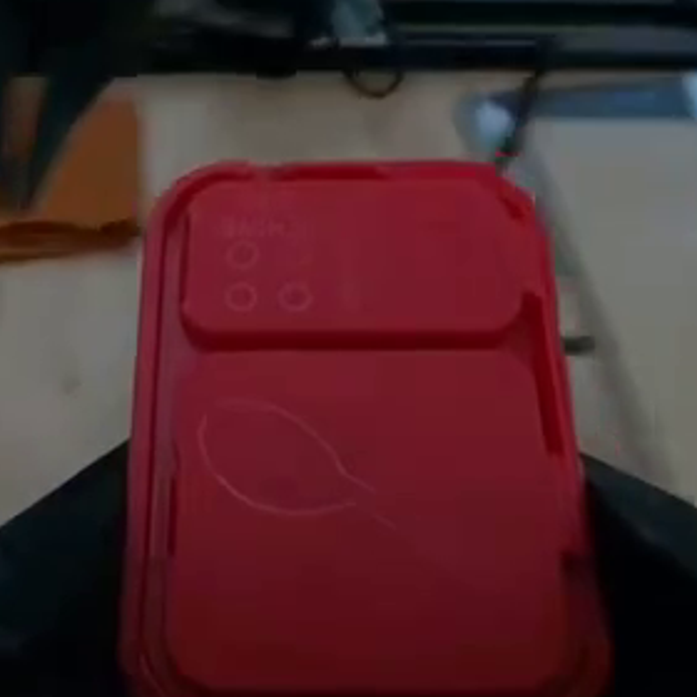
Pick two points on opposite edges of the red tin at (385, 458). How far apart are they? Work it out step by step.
True size: about 4.6 cm
Edges: (130, 458), (578, 458)
Size in the image = 578 - 130 = 448 px
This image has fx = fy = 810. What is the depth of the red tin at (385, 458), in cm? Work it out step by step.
Depth = focal length * true size / size in the image = 810 * 4.6 / 448 = 8.3 cm
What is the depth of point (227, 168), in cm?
9.5
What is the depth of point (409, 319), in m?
0.086
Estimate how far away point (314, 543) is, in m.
0.079
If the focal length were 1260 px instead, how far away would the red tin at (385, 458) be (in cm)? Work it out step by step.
Depth = focal length * true size / size in the image = 1260 * 4.6 / 448 = 12.9 cm
